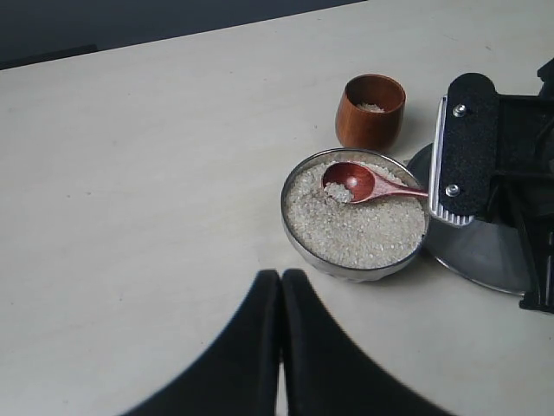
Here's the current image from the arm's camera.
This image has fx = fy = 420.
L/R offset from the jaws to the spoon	right: 8.9 cm
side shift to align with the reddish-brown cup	right: 9.4 cm
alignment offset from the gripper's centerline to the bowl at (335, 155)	right: 6.1 cm; down: 5.1 cm
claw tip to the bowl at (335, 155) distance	33.4 cm
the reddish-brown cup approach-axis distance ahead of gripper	36.0 cm
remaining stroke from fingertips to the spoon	29.9 cm
